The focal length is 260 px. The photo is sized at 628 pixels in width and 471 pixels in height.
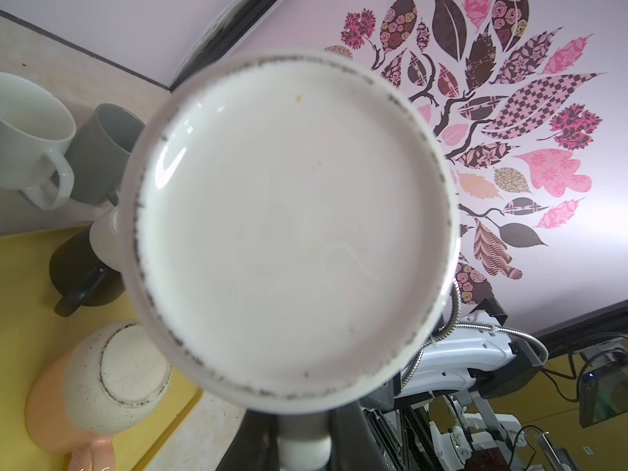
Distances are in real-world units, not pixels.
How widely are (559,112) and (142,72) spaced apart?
3.185 feet

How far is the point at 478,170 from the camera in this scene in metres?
0.621

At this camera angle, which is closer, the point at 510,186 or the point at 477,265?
the point at 510,186

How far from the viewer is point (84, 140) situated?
30.3cm

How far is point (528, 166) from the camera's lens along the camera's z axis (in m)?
0.597

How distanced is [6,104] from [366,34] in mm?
674

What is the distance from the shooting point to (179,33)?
628mm

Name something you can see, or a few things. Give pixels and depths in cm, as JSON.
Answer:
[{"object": "handle", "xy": [303, 446], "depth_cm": 7.0}]

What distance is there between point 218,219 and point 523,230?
744mm

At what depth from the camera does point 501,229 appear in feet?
2.060

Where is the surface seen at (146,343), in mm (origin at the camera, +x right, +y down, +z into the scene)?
(-163, 98, 251)

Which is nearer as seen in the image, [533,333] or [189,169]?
[189,169]

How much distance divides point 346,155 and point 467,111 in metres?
0.688

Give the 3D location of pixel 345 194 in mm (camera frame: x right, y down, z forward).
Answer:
(7, -9, 61)

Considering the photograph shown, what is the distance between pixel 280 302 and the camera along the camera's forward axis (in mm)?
59

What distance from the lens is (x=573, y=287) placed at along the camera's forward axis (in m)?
0.615

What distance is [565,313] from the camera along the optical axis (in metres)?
0.627

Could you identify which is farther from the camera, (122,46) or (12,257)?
(122,46)
